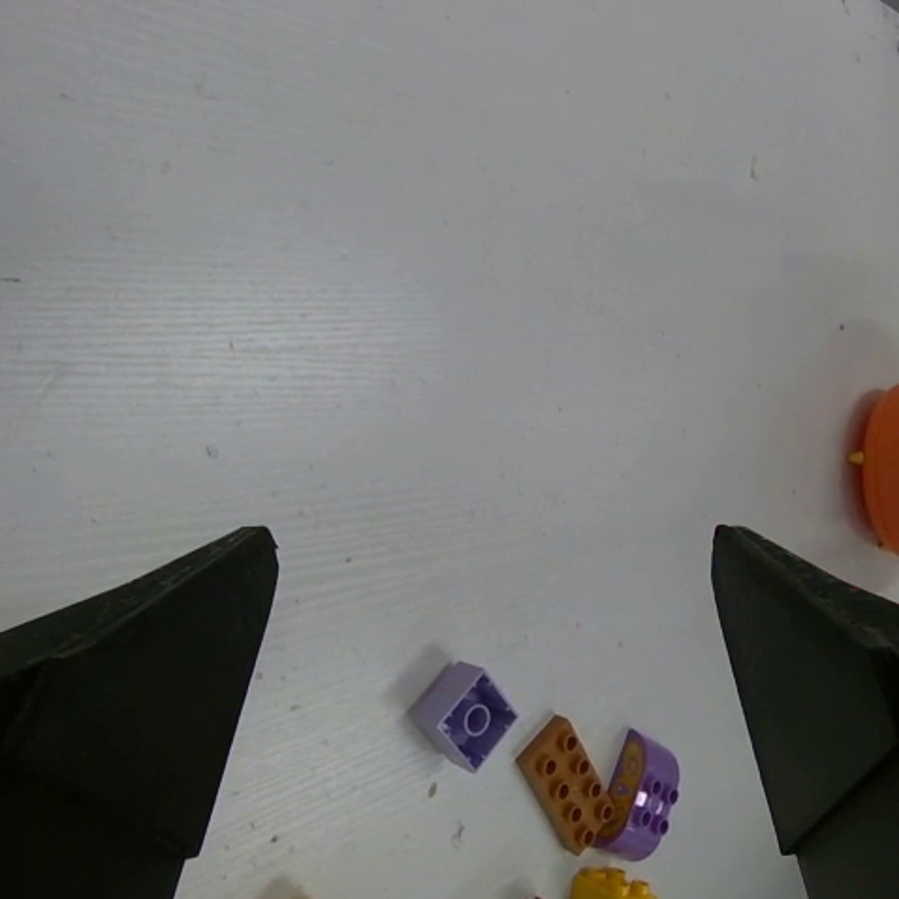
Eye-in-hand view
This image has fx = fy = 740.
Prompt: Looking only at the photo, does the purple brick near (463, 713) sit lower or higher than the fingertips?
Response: lower

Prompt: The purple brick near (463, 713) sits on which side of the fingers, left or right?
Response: left

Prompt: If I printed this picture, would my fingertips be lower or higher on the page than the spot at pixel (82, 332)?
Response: lower

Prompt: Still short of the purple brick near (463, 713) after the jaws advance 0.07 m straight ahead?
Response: nope

